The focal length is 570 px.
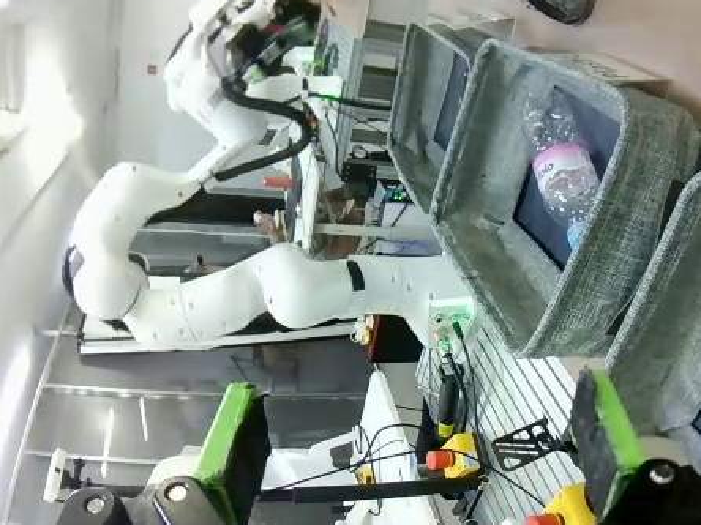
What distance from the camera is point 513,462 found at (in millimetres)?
888

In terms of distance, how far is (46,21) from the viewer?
3.59 metres

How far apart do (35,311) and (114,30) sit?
3.02m

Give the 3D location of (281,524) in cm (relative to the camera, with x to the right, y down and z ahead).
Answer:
(-41.0, 148.1, 299.9)

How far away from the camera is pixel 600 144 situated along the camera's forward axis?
493mm

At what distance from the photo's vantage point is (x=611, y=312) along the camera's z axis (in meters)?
0.40

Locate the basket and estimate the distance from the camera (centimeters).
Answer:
(697, 275), 33.4 centimeters

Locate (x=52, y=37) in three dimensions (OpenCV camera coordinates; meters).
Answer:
(-2.331, -1.691, 3.758)

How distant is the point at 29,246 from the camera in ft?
11.96

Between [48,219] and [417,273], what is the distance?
3.83 metres

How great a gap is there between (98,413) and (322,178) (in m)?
2.23

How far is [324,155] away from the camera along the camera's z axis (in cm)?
269.4

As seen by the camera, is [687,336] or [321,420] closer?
[687,336]

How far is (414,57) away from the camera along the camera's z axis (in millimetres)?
876

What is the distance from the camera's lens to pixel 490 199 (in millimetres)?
654

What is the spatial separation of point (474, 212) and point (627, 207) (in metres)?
0.30

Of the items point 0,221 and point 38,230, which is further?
point 38,230
